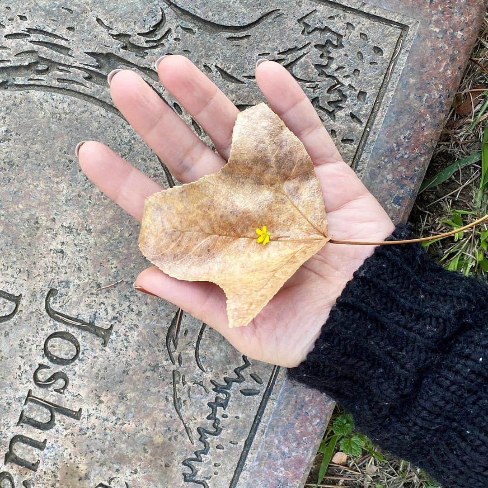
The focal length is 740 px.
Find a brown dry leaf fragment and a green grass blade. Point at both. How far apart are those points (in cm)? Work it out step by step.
Brown dry leaf fragment: pixel (236, 213), depth ~ 37.3 cm
Green grass blade: pixel (450, 171), depth ~ 46.3 cm
Difference across the image ~ 13.6 cm
Depth difference = 46.3 - 37.3 = 9.0 cm
Distance = sqrt(difference across the image**2 + depth difference**2) = sqrt(13.6**2 + 9.0**2) = 16.3 cm
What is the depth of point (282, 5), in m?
0.44
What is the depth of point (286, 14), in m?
0.44
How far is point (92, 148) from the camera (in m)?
0.39
